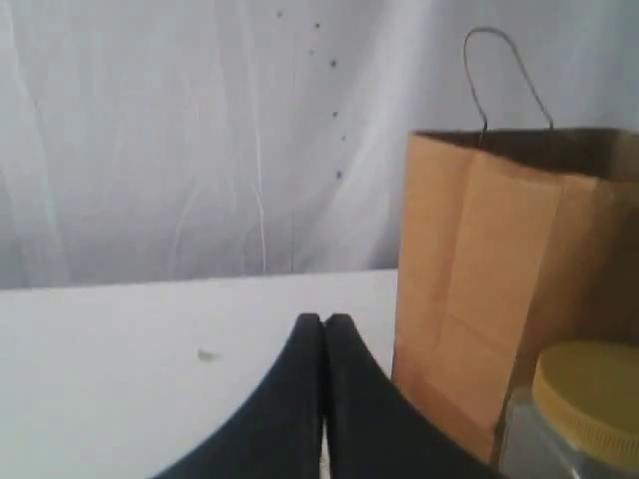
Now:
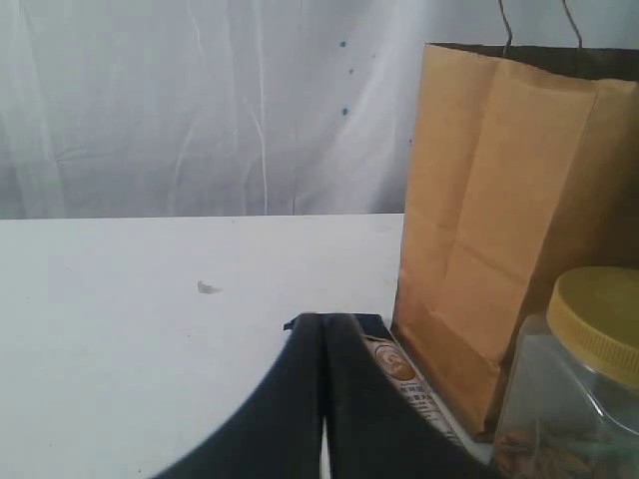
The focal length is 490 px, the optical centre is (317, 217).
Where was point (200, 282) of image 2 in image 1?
[200, 350]
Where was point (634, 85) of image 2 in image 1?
[595, 179]
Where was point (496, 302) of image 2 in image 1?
[487, 375]
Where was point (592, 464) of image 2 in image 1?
out of view
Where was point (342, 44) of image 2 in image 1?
[335, 114]
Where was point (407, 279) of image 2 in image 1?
[403, 346]
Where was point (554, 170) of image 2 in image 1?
[530, 253]
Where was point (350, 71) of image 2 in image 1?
[342, 137]
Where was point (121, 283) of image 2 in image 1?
[124, 356]
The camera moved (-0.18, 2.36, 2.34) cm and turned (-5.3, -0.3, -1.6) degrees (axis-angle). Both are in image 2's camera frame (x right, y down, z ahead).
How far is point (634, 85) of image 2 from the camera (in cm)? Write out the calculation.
Same point in image 1: (595, 179)
Lens distortion: small
With the camera's turn undone = (595, 179) rotated by (5.3, 0.3, 1.6) degrees = (603, 141)
Shift in y = 141 - 85 = 56 px
Pixels from centre = 141 - 217 = -76 px
Depth = (focal length * move down - pixels from centre * move ahead) / shift = (490 * 2.36 - (-76) * 2.34) / 56 = (1156.4 - (-177.84)) / 56 = 1334.24 / 56 = 23.8 cm
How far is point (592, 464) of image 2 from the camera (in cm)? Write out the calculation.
Same point in image 1: out of view, so can't triangulate
Depth ~ 25.0 cm
